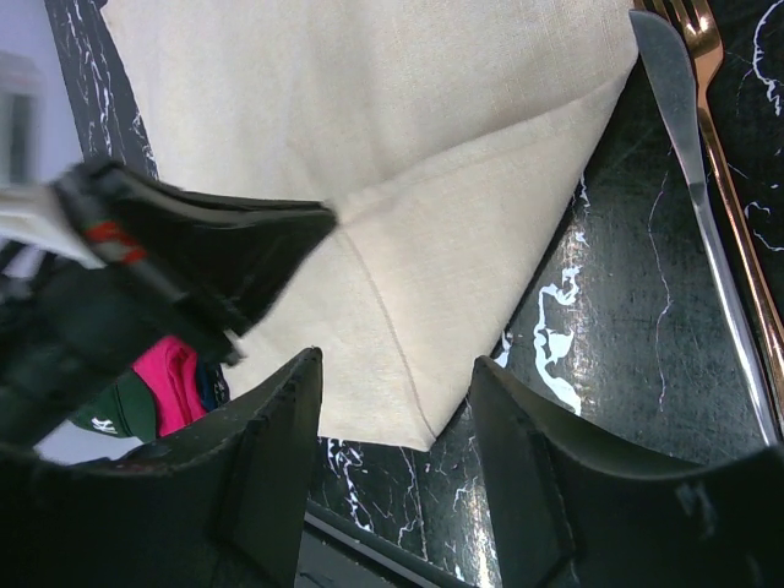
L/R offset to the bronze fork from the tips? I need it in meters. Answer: 0.123 meters to the right
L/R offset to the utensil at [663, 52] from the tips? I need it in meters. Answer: 0.113 meters to the right
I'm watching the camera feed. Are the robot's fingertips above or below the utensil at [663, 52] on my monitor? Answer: below
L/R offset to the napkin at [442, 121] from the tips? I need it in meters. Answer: 0.029 meters to the right
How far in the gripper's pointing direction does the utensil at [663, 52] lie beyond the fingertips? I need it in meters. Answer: 0.123 meters
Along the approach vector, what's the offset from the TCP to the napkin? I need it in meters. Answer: 0.175 meters
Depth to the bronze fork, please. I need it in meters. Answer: 0.188 meters
